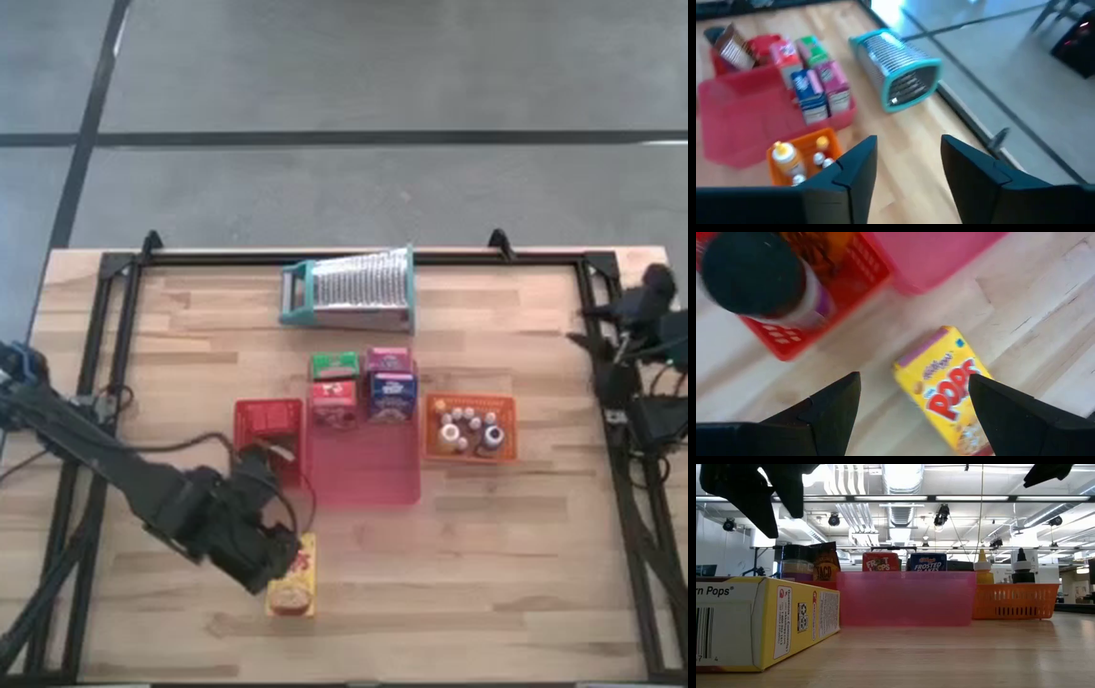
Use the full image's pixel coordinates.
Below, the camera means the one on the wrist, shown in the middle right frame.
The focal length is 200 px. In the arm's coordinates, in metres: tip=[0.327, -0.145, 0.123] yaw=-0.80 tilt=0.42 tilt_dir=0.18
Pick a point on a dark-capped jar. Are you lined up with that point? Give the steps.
Dark-capped jar: pixel (755, 272)
Spot straight below the gripper: (881, 363)
Offset right in the picture ~ -0.077 m
Offset up in the picture ~ 0.054 m
Picture right, in the arm's axes = (cos(yaw), sin(yaw)) = (cos(-0.80), sin(-0.80)) = (0.697, -0.717)
Picture up, in the arm's axes = (-sin(yaw), cos(yaw)) = (0.717, 0.697)
Move = offset right * picture right + offset up * picture up = -0.077 * (0.697, -0.717) + 0.054 * (0.717, 0.697) = (-0.015, 0.093) m
Target = tip + move = (0.327, -0.145) + (-0.015, 0.093) = (0.312, -0.052) m
Length of the move = sqrt((-0.015)**2 + 0.093**2) = 0.094 m
Lined up (within 0.02 m)? 0.094 >= 0.02, so no
